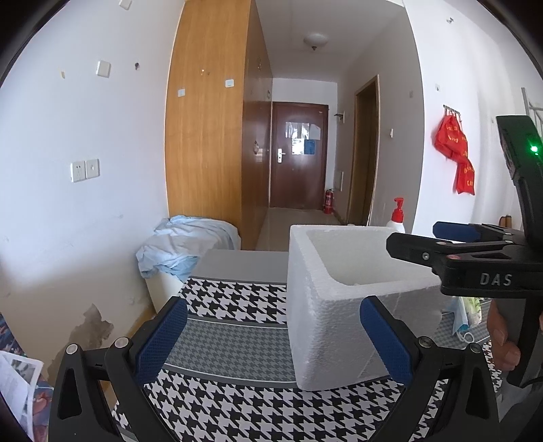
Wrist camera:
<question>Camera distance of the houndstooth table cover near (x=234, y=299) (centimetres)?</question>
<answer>39.0</answer>
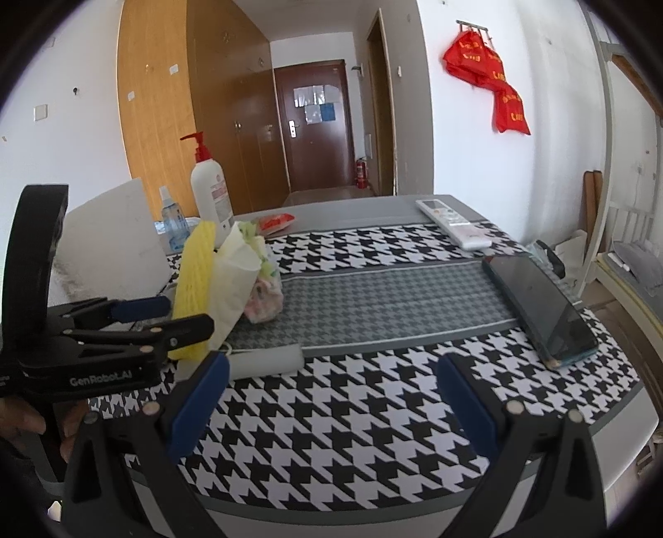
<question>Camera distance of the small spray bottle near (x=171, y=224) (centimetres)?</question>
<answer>39.6</answer>
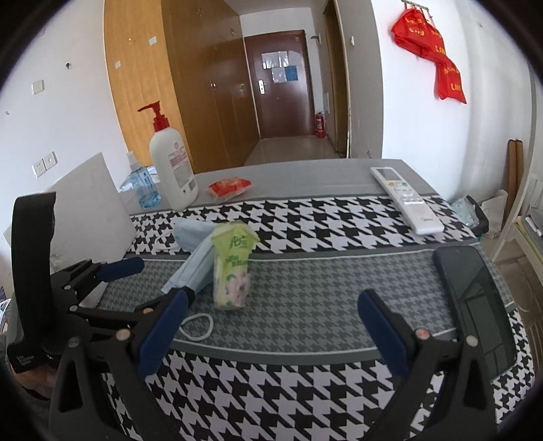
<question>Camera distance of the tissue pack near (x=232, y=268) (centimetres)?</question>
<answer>16.8</answer>
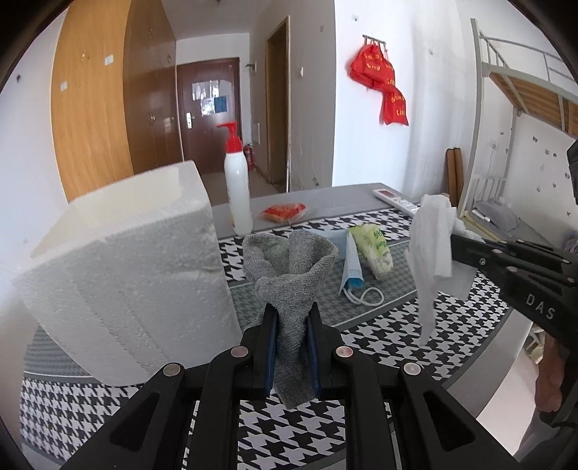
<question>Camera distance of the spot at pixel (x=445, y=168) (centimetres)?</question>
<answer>176.0</answer>
